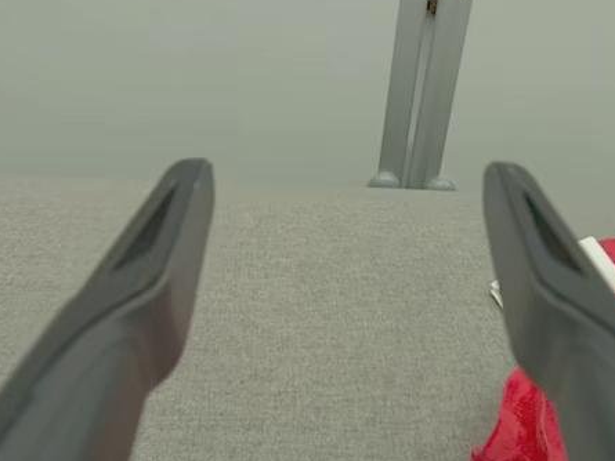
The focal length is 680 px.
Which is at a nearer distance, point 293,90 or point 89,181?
point 89,181

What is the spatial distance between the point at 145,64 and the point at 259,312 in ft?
1.573

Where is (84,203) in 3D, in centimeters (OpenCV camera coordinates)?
(-14.9, -1.9, 46.0)

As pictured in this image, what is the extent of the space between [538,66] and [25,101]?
596 mm

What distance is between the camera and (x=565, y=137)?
82.7 cm

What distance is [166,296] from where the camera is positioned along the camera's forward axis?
84mm

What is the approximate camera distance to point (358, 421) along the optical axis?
0.987ft

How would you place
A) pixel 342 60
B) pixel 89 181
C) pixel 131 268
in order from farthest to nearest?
pixel 342 60 > pixel 89 181 > pixel 131 268

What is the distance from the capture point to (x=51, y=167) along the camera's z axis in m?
0.799

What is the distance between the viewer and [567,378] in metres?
0.078

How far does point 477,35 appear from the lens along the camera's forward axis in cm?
75.3

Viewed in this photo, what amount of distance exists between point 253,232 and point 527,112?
50.0 cm

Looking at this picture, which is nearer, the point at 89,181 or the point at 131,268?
the point at 131,268

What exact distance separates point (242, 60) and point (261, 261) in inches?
16.29

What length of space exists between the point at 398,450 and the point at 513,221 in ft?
0.717

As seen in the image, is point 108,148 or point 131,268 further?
point 108,148

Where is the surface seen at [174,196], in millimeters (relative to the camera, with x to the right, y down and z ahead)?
(-18, -5, 95)

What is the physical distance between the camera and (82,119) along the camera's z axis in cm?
77.7

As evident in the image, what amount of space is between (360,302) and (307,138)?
0.466 metres

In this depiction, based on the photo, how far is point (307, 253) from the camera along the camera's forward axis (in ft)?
1.352

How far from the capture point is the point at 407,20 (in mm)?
746

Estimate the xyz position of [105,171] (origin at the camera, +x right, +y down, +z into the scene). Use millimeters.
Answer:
(-240, -72, 811)

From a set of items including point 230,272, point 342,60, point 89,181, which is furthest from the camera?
point 342,60
